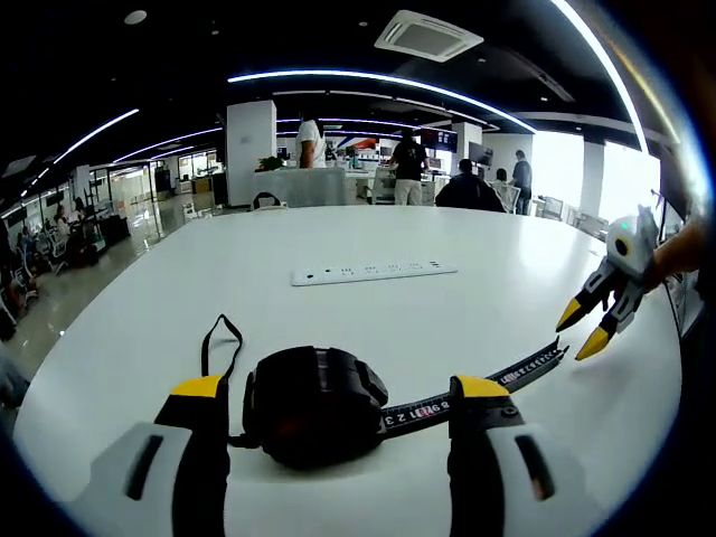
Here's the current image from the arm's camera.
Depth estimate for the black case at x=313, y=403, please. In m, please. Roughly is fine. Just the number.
0.10
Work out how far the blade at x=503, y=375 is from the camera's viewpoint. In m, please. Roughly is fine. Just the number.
0.18
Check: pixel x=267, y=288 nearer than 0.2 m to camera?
no
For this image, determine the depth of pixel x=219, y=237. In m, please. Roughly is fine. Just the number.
0.56
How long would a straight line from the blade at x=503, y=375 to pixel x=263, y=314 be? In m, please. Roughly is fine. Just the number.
0.28
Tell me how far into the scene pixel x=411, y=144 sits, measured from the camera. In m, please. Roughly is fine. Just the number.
2.62
